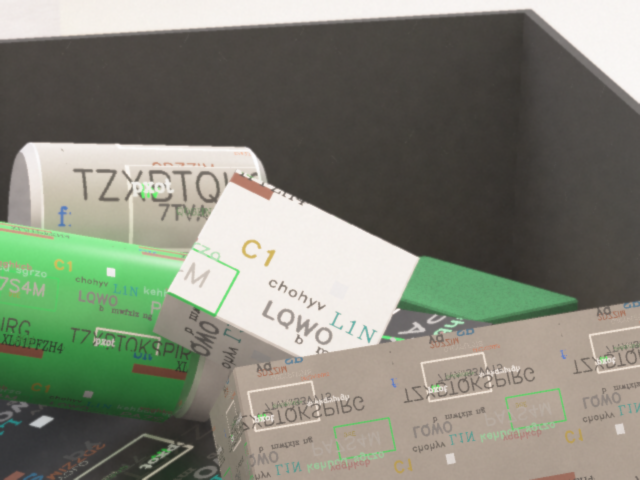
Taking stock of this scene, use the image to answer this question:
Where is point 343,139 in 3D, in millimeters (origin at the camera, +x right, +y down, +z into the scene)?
(13, -54, 1264)

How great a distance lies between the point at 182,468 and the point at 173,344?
5.1 centimetres

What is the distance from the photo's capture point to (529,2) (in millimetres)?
4024

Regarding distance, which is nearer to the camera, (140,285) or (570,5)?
(140,285)

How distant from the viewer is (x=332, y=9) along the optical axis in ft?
13.017

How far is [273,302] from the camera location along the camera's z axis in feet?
3.082

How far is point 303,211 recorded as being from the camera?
969 mm

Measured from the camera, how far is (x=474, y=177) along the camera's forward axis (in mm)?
1291

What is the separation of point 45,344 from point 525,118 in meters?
0.408

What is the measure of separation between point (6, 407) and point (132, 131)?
7.61 inches

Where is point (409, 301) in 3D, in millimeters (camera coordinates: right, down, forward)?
(42, 29, 1106)

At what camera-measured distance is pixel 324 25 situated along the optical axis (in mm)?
1237

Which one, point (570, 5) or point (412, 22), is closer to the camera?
point (412, 22)

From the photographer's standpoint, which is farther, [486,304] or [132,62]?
[132,62]

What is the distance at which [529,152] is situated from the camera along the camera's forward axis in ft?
4.172

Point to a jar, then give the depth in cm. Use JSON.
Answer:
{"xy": [95, 329], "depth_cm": 95.1}

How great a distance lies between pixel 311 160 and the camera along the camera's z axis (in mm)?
1264

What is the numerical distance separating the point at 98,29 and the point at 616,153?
2.762m
